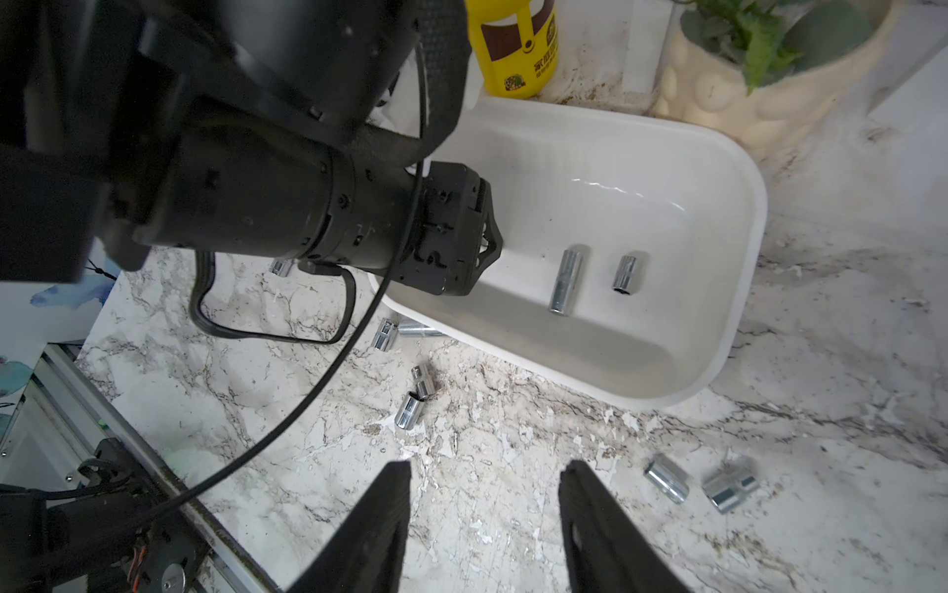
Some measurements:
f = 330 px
The storage box @ (x=755, y=230) — how far ahead of the fingertips along the approach axis? [centimetres]
roughly 11.4 centimetres
Please say distance from gripper finger tip until the stubby socket @ (x=626, y=275). [centimetres]
roughly 19.6 centimetres
30 centimetres forward along the gripper axis — would that still leave it short of the long socket @ (x=566, y=280)?
no
